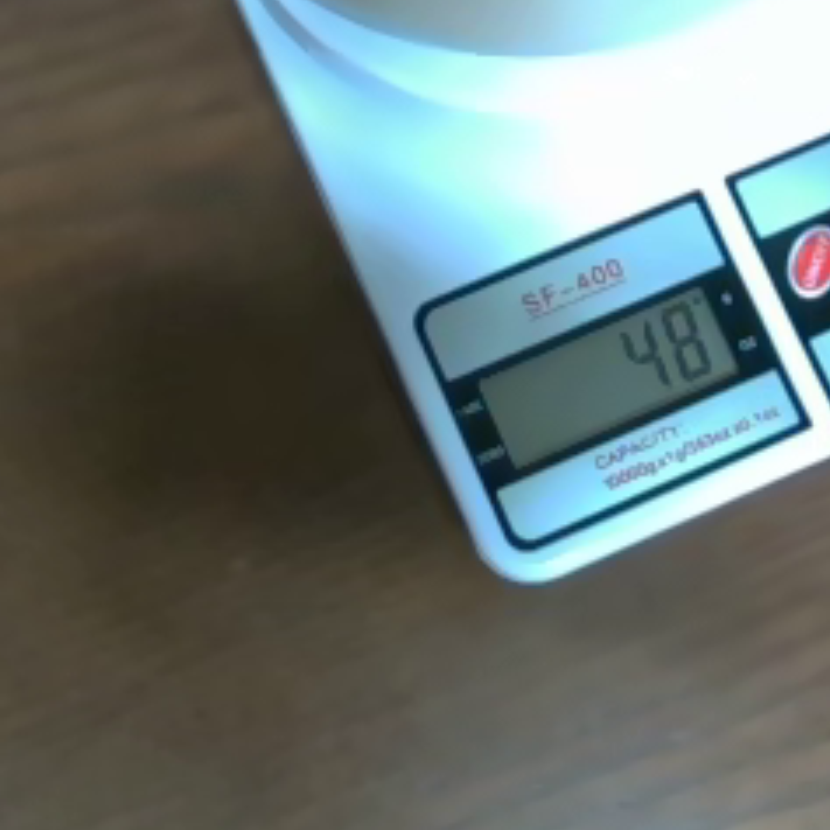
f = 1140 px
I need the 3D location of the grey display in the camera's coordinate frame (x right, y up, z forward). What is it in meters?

(0.045, 0.010, 0.236)

